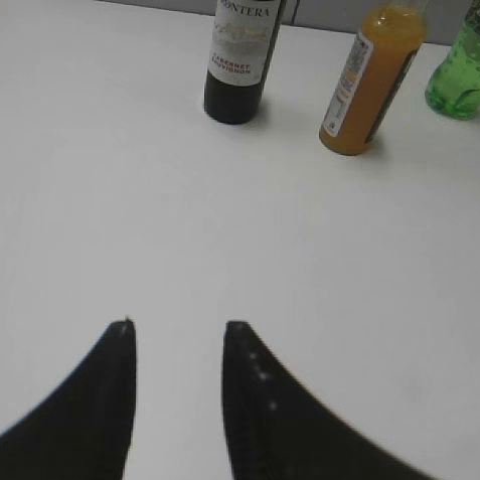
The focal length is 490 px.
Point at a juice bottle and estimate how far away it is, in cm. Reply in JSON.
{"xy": [370, 81], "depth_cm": 45.1}
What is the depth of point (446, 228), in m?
0.46
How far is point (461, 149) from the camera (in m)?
0.53
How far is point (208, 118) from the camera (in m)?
0.55
